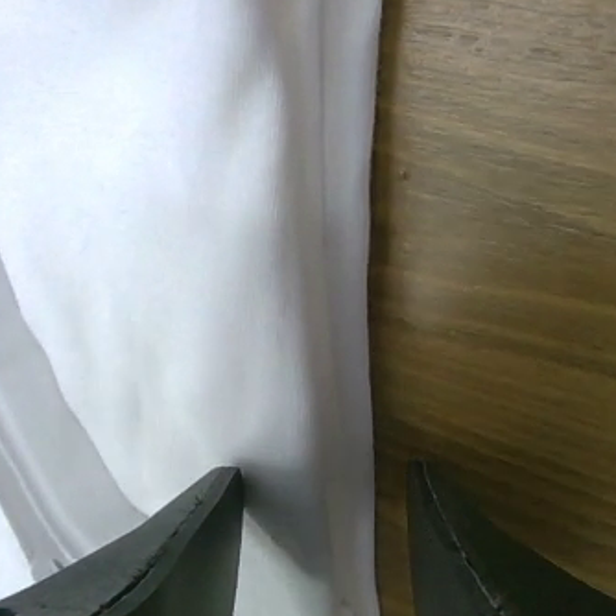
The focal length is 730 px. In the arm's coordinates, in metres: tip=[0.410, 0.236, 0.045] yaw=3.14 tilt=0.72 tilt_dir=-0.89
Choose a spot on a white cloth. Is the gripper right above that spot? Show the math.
White cloth: pixel (157, 104)
Where the gripper would land: (322, 481)
Gap right in the image: about -0.022 m
Gap up in the image: about 0.073 m
Image right, in the arm's axes = (cos(yaw), sin(yaw)) = (cos(3.14), sin(3.14)) = (-1.000, 0.002)
Image up, in the arm's axes = (-sin(yaw), cos(yaw)) = (-0.002, -1.000)
Move = gap right * image right + gap up * image up = -0.022 * (-1.000, 0.002) + 0.073 * (-0.002, -1.000) = (0.022, -0.073) m
New position = tip + move = (0.410, 0.236) + (0.022, -0.073) = (0.432, 0.163) m
Distance to move = sqrt(0.022^2 + (-0.073)^2) = 0.076 m
Lined up (within 0.02 m)? 0.076 >= 0.02, so no
